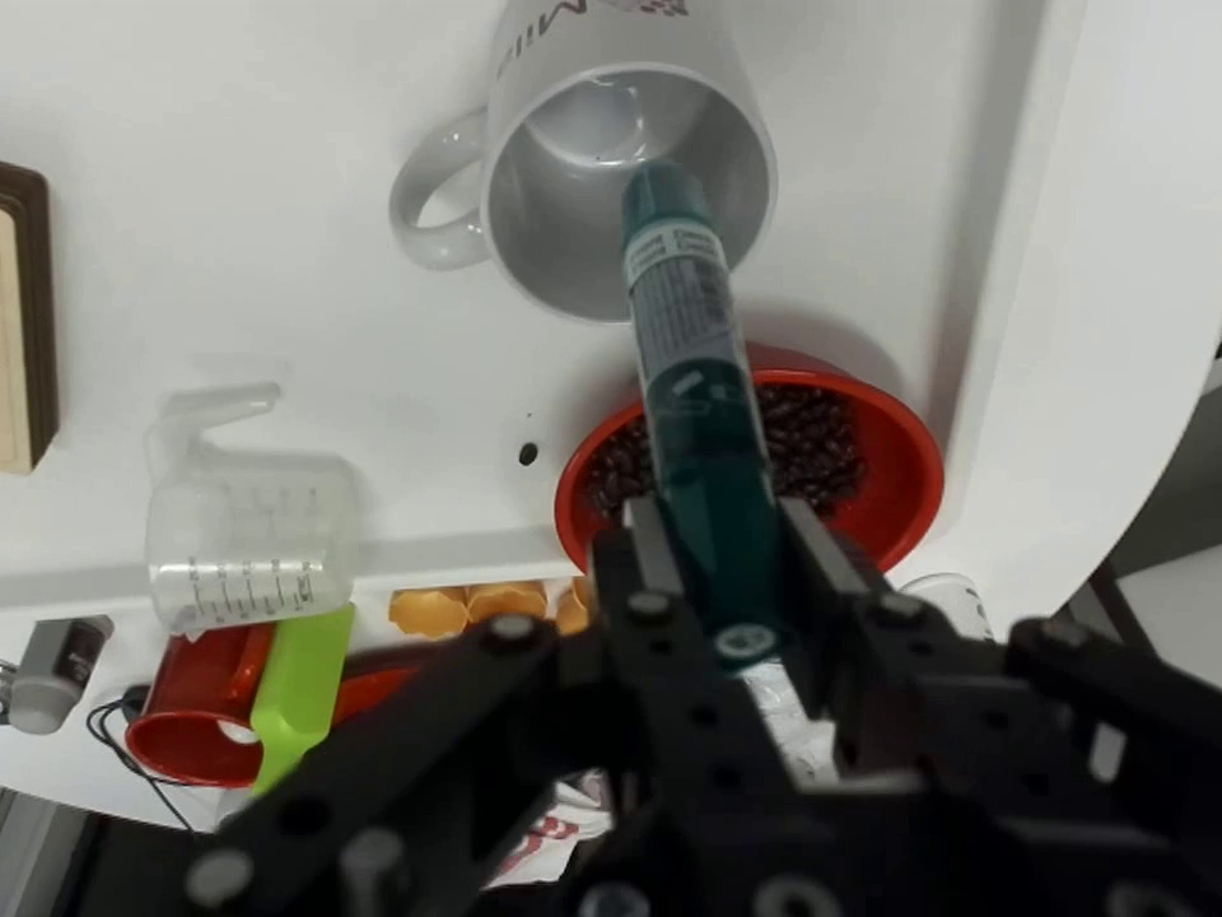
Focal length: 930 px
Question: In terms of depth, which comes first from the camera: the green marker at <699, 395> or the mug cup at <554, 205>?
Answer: green marker

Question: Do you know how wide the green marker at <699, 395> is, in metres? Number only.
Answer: 0.020

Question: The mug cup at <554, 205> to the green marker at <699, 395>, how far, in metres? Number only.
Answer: 0.166

